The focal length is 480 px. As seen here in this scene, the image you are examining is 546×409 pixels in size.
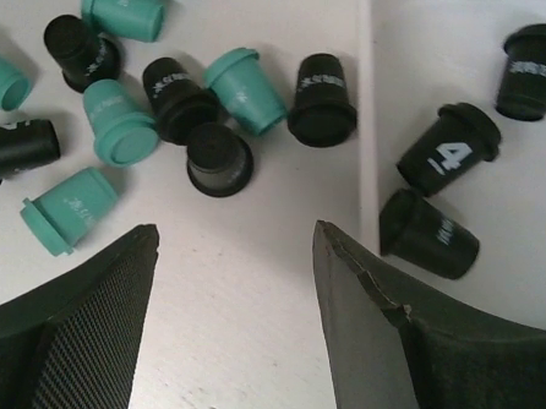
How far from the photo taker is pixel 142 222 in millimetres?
258

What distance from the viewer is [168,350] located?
0.798 feet

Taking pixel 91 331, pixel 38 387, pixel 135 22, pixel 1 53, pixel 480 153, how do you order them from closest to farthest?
pixel 38 387 < pixel 91 331 < pixel 480 153 < pixel 135 22 < pixel 1 53

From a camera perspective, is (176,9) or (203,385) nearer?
(203,385)

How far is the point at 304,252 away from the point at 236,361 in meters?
0.06

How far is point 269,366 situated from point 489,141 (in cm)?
15.1

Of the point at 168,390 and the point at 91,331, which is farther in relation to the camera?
the point at 168,390

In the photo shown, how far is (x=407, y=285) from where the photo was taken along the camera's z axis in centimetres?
9.7

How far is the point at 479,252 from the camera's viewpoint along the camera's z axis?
25.2 centimetres

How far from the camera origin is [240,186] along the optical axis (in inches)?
10.06

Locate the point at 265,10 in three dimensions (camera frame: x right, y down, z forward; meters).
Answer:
(-0.005, -0.119, 0.288)

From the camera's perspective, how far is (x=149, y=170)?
265 millimetres

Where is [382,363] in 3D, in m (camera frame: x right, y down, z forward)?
(0.018, 0.026, 0.083)

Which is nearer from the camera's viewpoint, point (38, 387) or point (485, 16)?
point (38, 387)

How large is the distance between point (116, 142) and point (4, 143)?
0.06 meters

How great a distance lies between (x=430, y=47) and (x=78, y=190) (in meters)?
0.21

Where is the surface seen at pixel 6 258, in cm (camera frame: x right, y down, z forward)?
(-14.7, 3.0, 25.5)

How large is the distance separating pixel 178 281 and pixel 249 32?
0.498 ft

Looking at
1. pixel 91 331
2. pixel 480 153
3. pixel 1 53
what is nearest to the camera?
pixel 91 331

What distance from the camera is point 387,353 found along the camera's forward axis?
0.264 feet

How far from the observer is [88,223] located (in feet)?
0.79

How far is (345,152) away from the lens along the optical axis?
266 millimetres
